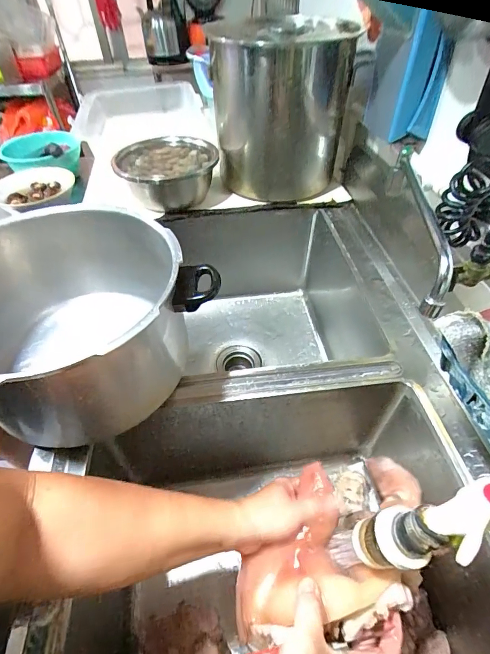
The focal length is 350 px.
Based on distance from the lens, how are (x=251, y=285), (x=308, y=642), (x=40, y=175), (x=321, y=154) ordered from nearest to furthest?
1. (x=308, y=642)
2. (x=321, y=154)
3. (x=40, y=175)
4. (x=251, y=285)

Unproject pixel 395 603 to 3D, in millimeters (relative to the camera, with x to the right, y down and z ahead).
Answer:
(138, 254, 324)

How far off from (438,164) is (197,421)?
59.3 centimetres

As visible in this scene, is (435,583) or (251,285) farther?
(251,285)

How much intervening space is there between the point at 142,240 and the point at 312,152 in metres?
0.509

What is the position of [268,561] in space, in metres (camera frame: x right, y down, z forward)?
(0.025, 0.250, 0.376)

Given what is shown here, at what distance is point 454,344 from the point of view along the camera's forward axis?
1.175ft

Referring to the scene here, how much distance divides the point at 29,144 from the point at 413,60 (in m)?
0.965

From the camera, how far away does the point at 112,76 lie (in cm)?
186.2

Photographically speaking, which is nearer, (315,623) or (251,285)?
(315,623)

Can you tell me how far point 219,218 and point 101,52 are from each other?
173.3 centimetres

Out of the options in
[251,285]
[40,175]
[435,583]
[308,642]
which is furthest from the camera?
[251,285]

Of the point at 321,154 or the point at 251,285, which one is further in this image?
the point at 251,285

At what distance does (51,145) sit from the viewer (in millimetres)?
921

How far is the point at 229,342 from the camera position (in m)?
0.945

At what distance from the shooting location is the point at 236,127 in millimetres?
851

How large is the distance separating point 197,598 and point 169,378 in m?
0.374

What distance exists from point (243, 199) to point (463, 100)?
447 mm

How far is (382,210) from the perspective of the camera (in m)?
0.809

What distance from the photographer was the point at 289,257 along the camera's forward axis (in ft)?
3.362

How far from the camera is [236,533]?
14.00 inches

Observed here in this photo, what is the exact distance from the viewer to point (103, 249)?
0.548 metres

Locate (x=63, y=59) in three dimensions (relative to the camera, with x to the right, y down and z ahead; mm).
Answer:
(-906, -1332, 1759)
